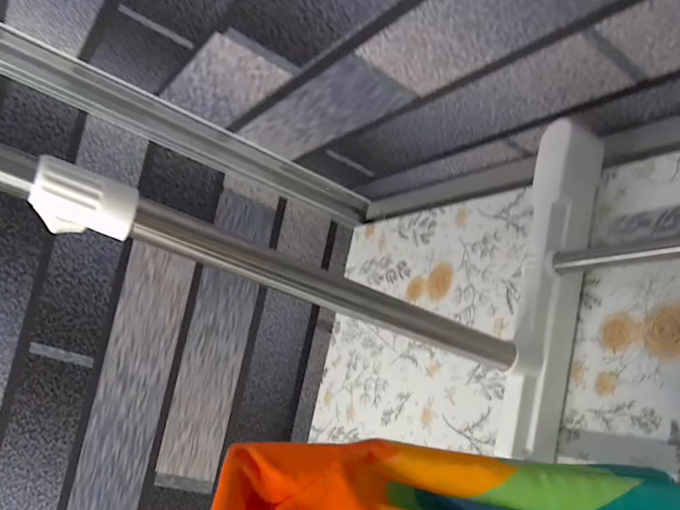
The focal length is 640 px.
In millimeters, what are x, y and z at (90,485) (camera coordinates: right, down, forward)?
(-295, 255, 701)

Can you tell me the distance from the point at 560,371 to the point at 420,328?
5.55 inches

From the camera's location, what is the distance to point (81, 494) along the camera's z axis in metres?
0.694

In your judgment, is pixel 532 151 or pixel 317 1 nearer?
pixel 317 1

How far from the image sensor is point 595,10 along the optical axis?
18.70 inches

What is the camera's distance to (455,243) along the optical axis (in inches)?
27.22

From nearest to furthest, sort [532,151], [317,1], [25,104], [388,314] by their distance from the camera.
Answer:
[388,314] → [317,1] → [532,151] → [25,104]

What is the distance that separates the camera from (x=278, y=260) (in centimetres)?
39.2

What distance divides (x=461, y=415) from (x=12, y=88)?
0.575m

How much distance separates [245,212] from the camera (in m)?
0.841

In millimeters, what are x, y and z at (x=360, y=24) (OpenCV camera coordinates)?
(14, -168, 546)

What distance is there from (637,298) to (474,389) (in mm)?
167

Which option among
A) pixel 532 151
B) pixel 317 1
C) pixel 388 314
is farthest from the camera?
pixel 532 151

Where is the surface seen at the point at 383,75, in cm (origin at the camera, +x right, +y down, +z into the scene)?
(3.8, -14.7, 60.9)

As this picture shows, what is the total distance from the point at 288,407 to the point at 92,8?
498 millimetres

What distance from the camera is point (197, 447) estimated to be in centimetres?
77.7

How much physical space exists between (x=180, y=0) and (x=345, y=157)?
27.7 cm

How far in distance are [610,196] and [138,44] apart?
46.2 cm

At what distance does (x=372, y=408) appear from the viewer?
0.718 m

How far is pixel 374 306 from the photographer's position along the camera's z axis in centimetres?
42.9

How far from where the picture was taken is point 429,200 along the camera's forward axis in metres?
0.756

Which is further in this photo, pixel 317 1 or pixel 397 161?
pixel 397 161
